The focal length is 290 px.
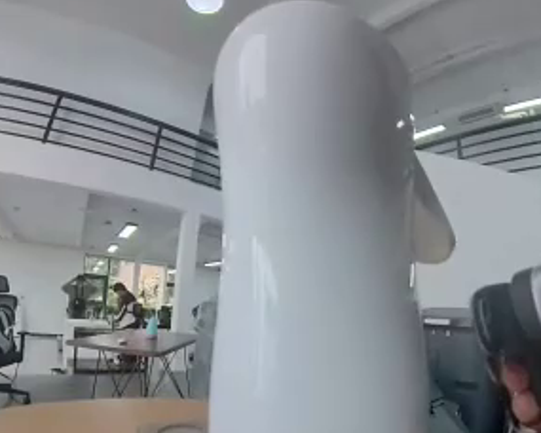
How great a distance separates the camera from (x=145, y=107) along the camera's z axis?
19.418 feet

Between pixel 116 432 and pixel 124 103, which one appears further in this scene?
pixel 124 103

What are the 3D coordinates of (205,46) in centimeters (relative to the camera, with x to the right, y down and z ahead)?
(-159.3, -416.3, 687.6)

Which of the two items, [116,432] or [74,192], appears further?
[74,192]

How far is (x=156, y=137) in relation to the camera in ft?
19.007

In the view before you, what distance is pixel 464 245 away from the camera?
264.9 cm

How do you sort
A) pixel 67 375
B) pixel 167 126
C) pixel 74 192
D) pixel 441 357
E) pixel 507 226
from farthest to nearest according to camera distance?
1. pixel 167 126
2. pixel 74 192
3. pixel 67 375
4. pixel 507 226
5. pixel 441 357

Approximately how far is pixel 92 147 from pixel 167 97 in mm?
1983

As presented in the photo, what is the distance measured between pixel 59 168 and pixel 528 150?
8180 mm

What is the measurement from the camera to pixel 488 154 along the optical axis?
4743mm

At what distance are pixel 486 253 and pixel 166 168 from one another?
19.133ft

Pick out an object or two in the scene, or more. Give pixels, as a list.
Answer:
- bottle (314, 291)

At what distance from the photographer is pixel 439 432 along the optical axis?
2.760 feet

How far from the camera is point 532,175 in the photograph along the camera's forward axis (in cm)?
366.9

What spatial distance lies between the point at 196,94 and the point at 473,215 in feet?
20.583

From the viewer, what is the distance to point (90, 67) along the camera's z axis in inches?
207.75

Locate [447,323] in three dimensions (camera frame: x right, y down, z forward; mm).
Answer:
(1152, 653, 1552)

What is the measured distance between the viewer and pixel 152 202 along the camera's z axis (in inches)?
214.43
